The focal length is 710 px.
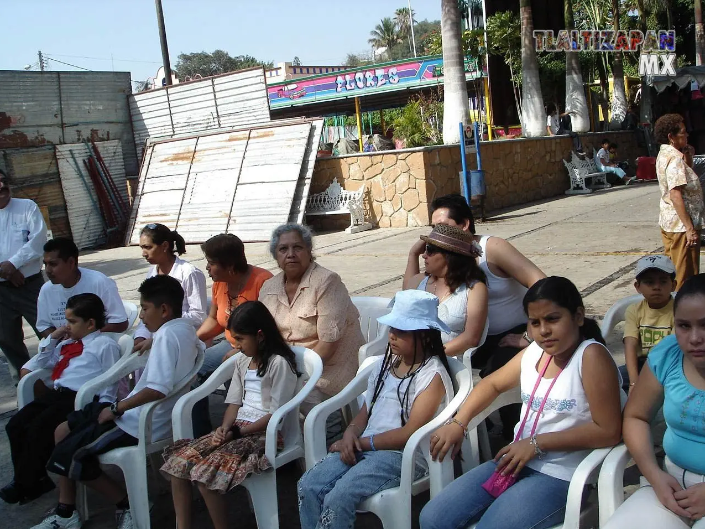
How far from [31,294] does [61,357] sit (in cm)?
168

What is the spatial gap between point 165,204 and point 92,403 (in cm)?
1117

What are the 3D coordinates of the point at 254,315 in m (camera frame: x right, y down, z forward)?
(-0.46, 0.24, 3.30)

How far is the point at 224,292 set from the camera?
171 inches

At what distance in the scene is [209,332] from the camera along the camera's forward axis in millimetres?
4434

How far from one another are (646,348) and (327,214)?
10.4 m

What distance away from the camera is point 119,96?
16.4 m

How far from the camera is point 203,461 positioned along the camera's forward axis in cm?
302

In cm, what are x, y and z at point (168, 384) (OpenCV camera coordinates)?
(-89, 58, 345)

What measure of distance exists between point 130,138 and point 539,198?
9523mm

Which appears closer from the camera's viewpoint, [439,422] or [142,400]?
[439,422]

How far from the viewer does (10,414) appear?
203 inches

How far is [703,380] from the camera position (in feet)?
7.14

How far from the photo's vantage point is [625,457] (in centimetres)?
234

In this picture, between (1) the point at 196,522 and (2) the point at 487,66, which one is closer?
(1) the point at 196,522

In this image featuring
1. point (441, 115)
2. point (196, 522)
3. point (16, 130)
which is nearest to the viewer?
point (196, 522)

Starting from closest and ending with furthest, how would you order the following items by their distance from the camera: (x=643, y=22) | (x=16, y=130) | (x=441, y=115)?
(x=16, y=130), (x=441, y=115), (x=643, y=22)

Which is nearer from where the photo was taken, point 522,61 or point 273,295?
point 273,295

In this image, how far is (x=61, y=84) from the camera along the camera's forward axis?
1515 cm

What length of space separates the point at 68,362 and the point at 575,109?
17074 millimetres

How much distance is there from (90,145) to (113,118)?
1.01 m

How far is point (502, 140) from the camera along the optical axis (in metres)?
14.9

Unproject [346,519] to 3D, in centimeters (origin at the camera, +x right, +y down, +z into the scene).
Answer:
(-2, 94, 261)
